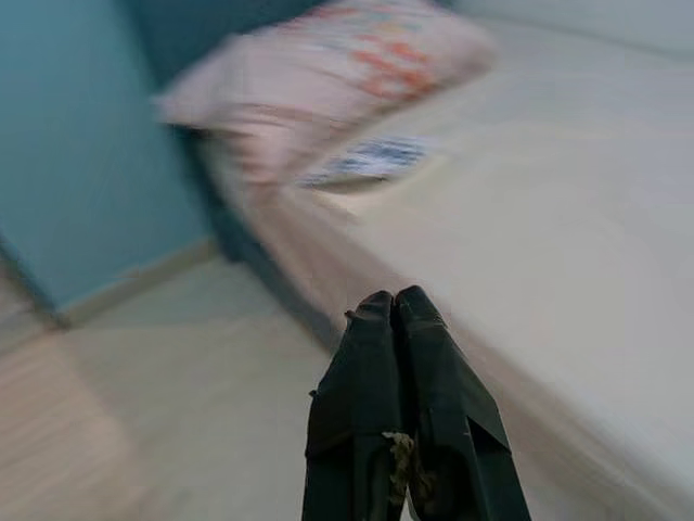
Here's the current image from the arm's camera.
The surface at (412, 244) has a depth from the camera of 23.4 in.
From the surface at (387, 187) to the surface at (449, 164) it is 4.5 in.
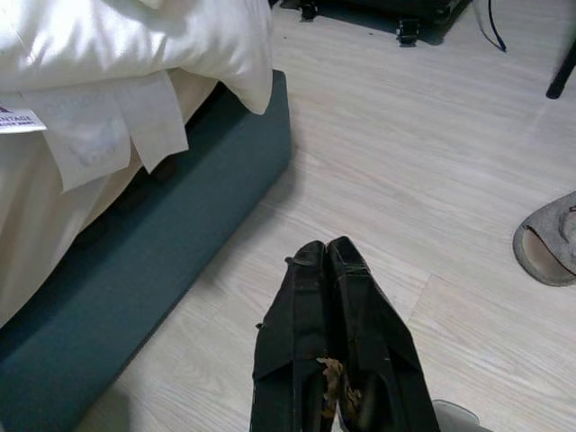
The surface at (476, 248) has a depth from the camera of 23.2 in.
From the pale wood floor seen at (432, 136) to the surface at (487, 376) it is 17.7 in.
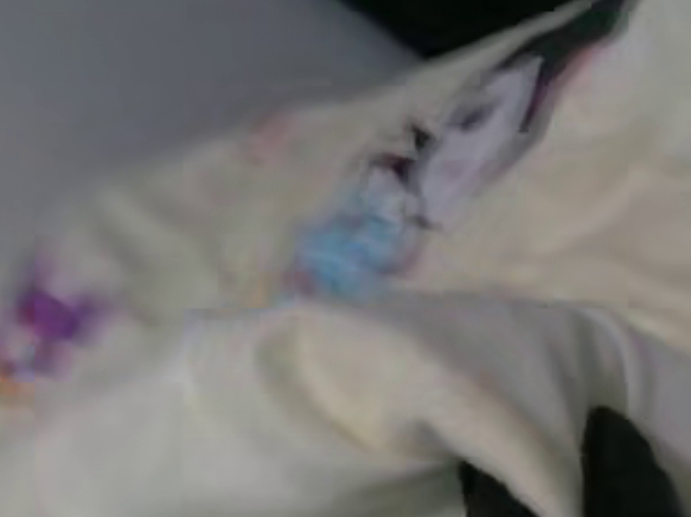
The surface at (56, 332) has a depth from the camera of 25.7 in.
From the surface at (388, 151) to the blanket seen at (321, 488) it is 15.3 in.
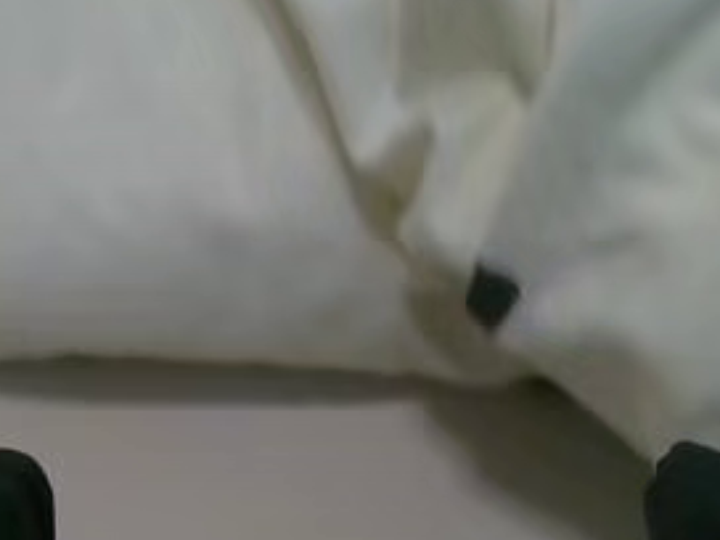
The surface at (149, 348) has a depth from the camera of 10.8 in.
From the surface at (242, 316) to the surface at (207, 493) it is 2.0 in.
